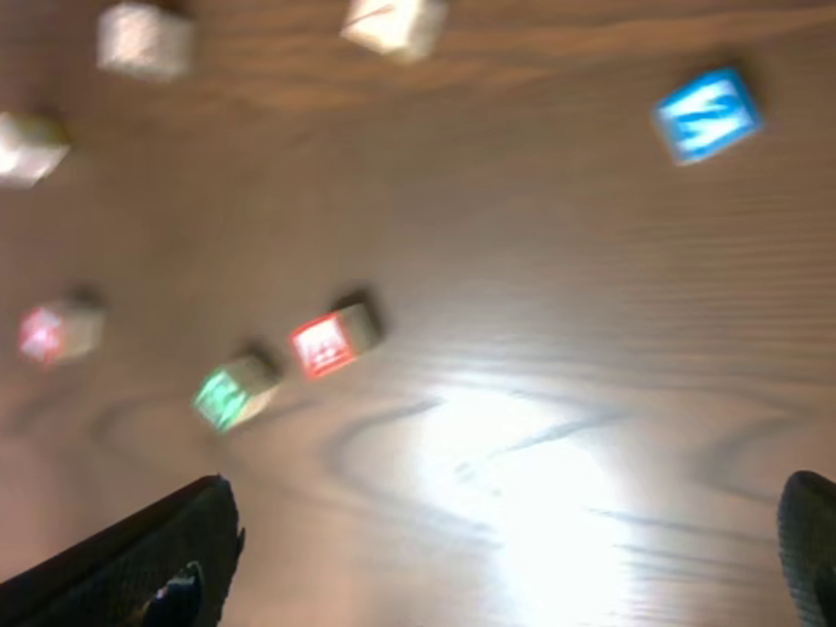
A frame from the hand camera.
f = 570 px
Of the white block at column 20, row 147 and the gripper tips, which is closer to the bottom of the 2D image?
the gripper tips
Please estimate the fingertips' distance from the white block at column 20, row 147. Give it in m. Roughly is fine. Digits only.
0.44
